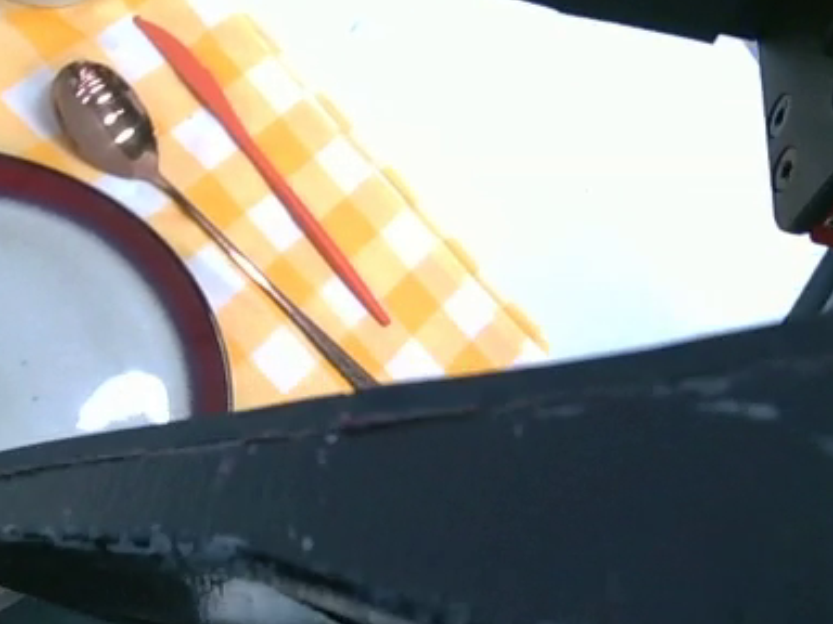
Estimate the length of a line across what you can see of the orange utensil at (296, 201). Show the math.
Physical size: about 18.0 cm
Opposite edges: (155, 25), (389, 317)
Size in the image = sqrt((389 - 155)^2 + (317 - 25)^2) = 374 px
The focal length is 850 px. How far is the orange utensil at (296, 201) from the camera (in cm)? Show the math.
Distance from the camera = focal length * physical size / size in the image = 850 * 18.0 / 374 = 40.9 cm
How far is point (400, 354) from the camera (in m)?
0.45
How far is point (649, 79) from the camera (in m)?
0.59
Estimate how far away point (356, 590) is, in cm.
4.7
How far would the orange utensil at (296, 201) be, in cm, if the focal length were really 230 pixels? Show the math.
Distance from the camera = focal length * physical size / size in the image = 230 * 18.0 / 374 = 11.1 cm
